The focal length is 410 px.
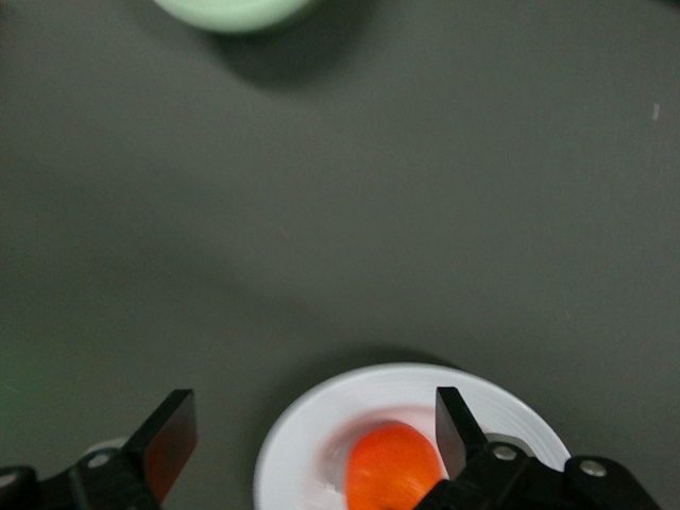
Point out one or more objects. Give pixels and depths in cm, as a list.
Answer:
- orange (392, 468): 25.1 cm
- white plate (309, 428): 27.6 cm

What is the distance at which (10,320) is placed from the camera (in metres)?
0.333

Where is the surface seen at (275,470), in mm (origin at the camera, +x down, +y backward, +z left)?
(146, -284, 47)

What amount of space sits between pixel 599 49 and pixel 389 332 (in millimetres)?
215

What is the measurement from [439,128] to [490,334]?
140mm

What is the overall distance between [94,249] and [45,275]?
0.051 metres

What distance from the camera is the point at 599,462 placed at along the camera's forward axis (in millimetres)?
96

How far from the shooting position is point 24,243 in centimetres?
31.8

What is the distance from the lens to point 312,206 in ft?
0.916

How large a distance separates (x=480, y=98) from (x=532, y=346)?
165 millimetres

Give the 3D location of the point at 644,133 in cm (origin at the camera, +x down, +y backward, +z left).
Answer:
(-7.5, -24.2, -17.8)

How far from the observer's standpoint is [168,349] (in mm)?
317

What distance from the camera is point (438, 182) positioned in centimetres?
26.4

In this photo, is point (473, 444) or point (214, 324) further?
point (214, 324)

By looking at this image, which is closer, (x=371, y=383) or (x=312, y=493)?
(x=371, y=383)

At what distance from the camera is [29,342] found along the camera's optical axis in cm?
33.5

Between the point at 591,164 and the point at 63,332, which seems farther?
the point at 63,332

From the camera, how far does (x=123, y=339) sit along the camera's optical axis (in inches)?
12.64
